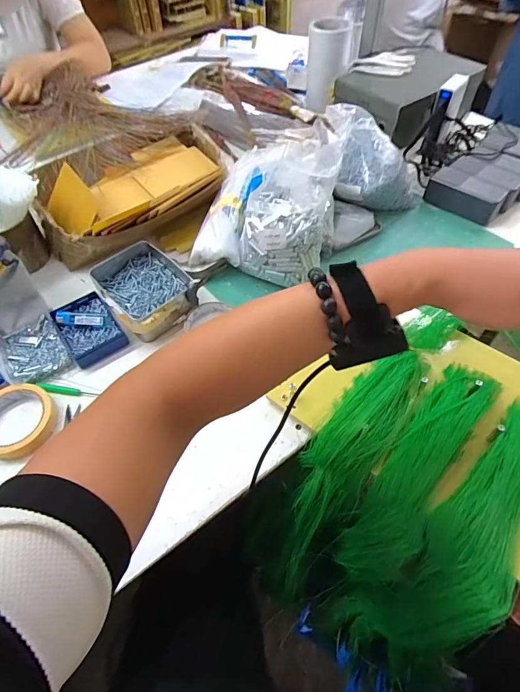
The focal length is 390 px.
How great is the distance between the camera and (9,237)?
0.640 metres

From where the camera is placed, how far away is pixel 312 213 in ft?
1.940

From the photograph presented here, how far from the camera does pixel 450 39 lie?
6.680 ft

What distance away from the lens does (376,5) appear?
0.847 metres

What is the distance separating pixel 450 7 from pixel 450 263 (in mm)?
2608

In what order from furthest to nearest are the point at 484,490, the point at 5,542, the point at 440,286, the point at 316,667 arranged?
1. the point at 316,667
2. the point at 484,490
3. the point at 440,286
4. the point at 5,542

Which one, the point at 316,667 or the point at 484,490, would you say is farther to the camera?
the point at 316,667

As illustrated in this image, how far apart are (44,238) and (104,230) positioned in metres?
0.166

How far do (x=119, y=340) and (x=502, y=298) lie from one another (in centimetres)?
49.4

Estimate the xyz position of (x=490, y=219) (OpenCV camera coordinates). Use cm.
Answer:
(40.3, -22.1, 68.7)

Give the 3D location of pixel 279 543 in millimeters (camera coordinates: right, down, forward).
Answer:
(26, 270, 538)

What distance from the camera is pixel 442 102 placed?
74.0cm

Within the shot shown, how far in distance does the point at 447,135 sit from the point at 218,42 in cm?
82.6

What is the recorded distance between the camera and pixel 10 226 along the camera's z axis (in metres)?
0.659

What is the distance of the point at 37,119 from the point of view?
3.251ft

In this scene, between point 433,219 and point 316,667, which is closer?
point 433,219

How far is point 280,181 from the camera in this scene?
2.042 feet

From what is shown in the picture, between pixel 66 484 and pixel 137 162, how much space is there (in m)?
0.694

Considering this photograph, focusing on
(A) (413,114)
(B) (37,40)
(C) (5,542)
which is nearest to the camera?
(C) (5,542)

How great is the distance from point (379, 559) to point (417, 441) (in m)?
0.145

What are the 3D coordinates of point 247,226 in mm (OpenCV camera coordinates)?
(-18, -175, 575)

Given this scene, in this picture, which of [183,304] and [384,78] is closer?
[183,304]

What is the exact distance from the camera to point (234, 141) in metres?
0.911
